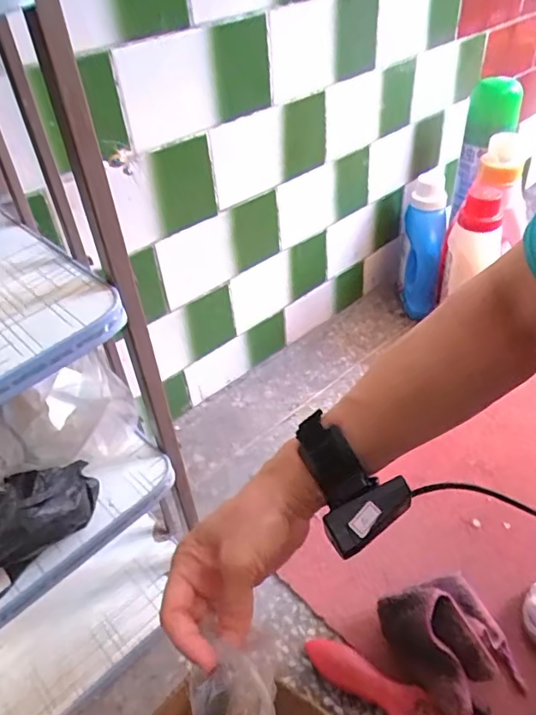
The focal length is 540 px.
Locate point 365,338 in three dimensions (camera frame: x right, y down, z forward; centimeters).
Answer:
(17.8, -3.5, 98.3)

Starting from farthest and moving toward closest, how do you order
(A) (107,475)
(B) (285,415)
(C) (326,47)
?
(B) (285,415) > (C) (326,47) > (A) (107,475)

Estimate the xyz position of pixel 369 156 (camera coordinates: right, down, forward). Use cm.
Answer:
(16.4, -32.5, 86.9)

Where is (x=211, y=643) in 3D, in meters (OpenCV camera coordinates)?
(-0.038, 0.194, 0.365)

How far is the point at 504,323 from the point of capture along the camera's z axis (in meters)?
0.376

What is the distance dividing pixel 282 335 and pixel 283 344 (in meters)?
0.022

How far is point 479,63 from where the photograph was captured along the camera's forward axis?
0.970 m

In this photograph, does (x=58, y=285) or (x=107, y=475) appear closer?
(x=58, y=285)

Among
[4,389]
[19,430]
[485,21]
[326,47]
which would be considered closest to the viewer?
[4,389]

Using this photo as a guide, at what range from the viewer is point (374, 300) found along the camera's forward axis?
1.088m

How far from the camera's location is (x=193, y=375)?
821 millimetres

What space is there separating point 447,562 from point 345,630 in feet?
0.464

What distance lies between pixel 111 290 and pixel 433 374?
0.234 metres

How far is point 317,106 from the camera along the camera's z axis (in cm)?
75.7

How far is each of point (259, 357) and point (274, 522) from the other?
1.796ft

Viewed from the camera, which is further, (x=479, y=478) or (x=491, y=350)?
(x=479, y=478)

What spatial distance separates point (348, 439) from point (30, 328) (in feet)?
0.770

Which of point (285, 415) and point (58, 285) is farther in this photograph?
point (285, 415)

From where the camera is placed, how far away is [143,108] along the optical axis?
0.664 m

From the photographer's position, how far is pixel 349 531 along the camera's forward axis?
0.396 m

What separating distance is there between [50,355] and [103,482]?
174 millimetres

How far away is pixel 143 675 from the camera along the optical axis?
1.823 ft

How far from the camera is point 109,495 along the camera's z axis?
45.0 cm
